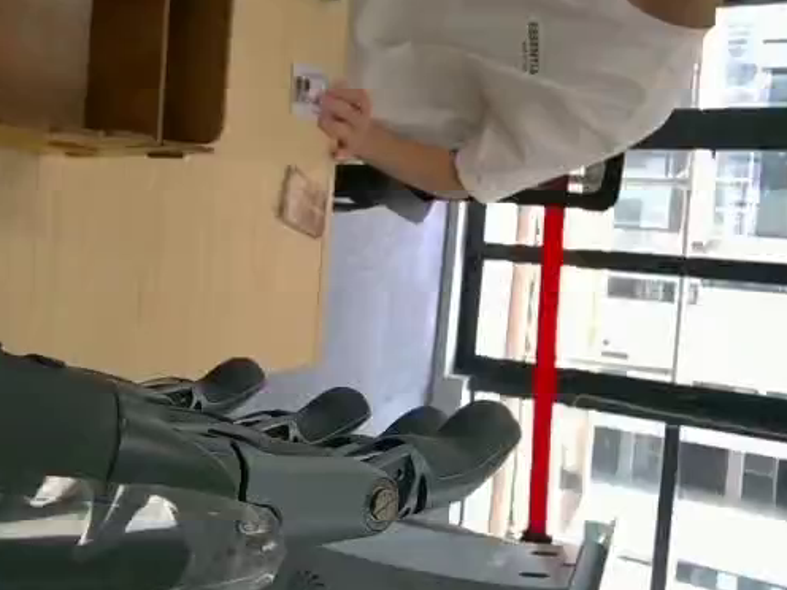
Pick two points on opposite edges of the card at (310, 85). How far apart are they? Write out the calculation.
True size ≈ 5.4 cm
Edge pixels: (310, 67), (310, 119)
Size in the image = 119 − 67 = 52 px
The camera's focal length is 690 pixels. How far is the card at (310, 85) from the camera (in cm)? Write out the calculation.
Distance = focal length × true size / size in the image = 690 × 5.4 / 52 = 71.7 cm
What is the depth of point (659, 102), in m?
0.979
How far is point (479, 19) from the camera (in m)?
1.044
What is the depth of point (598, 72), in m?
0.985
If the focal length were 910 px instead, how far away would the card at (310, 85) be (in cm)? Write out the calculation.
Distance = focal length × true size / size in the image = 910 × 5.4 / 52 = 94.5 cm
